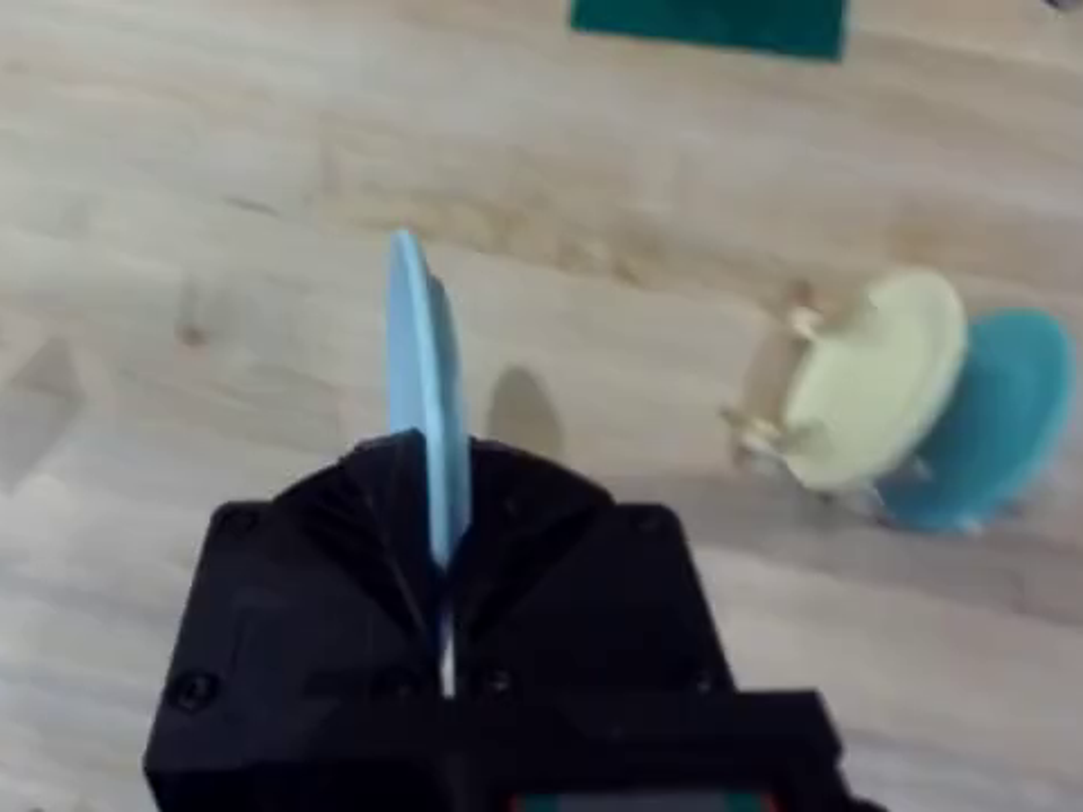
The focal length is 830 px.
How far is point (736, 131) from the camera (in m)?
0.482
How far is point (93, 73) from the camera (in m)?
0.507
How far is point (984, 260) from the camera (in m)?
0.466
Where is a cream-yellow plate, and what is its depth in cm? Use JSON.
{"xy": [874, 380], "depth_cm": 38.7}
